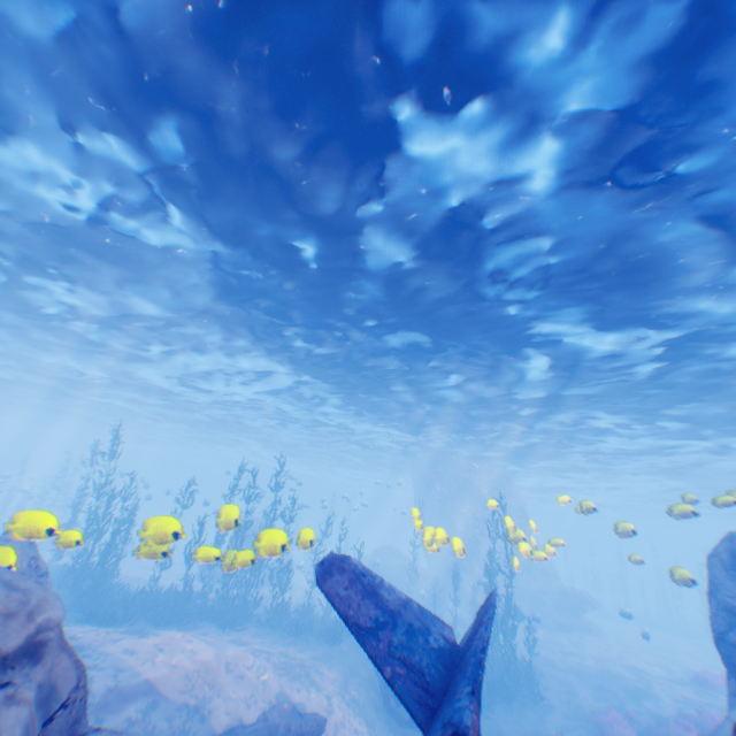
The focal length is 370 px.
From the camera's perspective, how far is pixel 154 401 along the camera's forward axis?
32938 mm

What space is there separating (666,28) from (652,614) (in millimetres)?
65843

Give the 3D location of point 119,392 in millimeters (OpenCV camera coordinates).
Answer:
(-21439, 2129, 31688)

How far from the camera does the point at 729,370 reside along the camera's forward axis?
48.4ft

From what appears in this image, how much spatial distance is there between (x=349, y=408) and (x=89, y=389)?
23.5m

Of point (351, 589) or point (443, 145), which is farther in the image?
point (443, 145)

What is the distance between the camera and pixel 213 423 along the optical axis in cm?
3806

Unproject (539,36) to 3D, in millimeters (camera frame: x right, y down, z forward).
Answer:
(2840, -5480, 6078)

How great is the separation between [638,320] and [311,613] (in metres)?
21.1

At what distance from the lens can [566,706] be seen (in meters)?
16.4

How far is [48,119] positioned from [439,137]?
9.18 m

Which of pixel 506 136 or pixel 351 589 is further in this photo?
pixel 506 136

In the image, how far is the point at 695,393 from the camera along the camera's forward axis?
669 inches

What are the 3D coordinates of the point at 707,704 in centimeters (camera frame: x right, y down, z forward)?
(1512, 1497, 1638)

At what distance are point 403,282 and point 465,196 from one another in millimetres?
3868

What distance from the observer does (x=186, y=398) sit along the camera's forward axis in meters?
30.3

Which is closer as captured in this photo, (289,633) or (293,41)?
(293,41)

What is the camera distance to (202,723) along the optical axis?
967cm

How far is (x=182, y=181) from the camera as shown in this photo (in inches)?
388

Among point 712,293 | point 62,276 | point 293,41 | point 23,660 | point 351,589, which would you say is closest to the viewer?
point 23,660

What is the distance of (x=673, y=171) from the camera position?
7.81m

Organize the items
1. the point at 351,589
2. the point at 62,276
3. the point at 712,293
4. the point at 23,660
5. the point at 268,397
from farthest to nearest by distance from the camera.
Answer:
the point at 268,397, the point at 62,276, the point at 712,293, the point at 351,589, the point at 23,660

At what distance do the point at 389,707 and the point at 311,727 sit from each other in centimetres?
601
